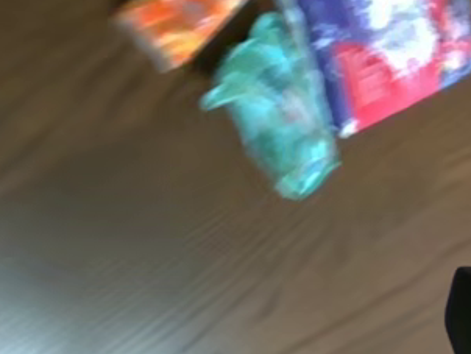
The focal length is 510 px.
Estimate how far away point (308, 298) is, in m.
0.397
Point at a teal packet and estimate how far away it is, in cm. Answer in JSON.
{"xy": [267, 86], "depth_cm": 33.6}
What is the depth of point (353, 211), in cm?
40.4
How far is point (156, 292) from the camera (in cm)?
36.1
